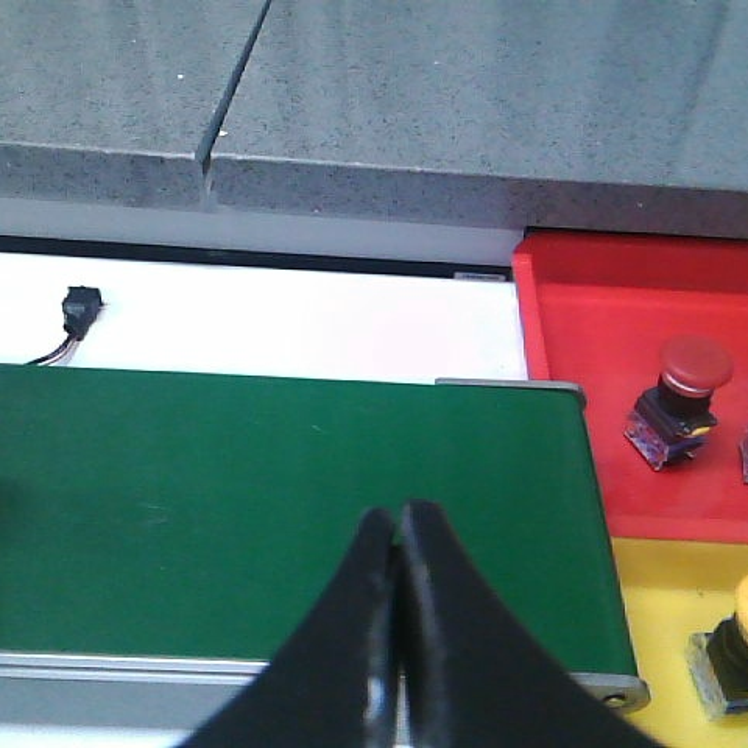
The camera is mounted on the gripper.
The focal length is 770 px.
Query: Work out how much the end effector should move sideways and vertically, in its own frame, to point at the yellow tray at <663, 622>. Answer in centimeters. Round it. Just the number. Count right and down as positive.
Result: (+13, +19)
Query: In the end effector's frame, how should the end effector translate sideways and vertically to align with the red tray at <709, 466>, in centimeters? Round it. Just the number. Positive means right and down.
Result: (+18, +15)
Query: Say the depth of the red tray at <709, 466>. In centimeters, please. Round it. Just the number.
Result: 45
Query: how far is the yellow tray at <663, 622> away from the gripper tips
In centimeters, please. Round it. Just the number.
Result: 32
